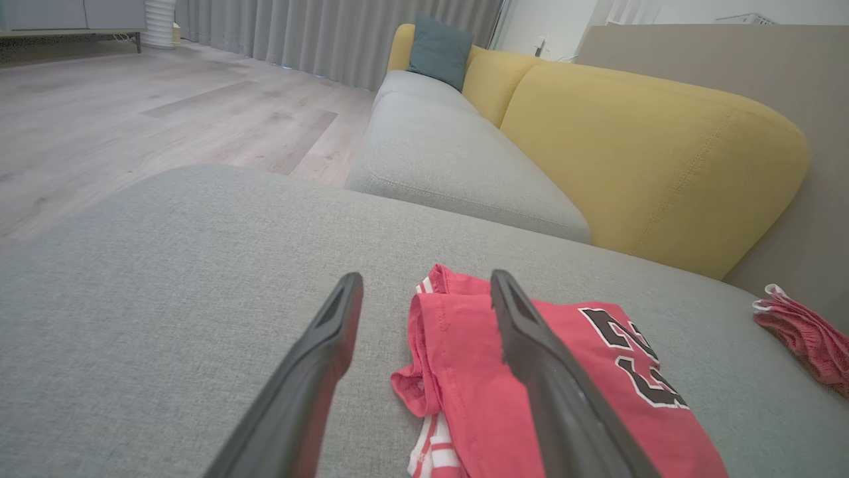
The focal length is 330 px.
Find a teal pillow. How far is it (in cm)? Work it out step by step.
Position in the image: (440, 42)
Edges: (413, 43), (465, 62)
Size in the image = √((465 − 413)² + (62 − 43)²) = 55 px
True size ≈ 42.2 cm
Depth = focal length × true size ÷ size in the image = 330 × 42.2 ÷ 55 = 253.2 cm
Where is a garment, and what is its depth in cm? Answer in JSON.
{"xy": [458, 382], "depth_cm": 20.8}
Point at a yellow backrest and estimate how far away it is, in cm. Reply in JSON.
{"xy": [673, 158], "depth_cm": 62.6}
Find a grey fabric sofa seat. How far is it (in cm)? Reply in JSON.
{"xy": [163, 294], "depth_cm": 22.7}
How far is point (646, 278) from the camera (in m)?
0.46
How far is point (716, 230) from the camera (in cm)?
65.3
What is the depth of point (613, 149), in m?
0.79
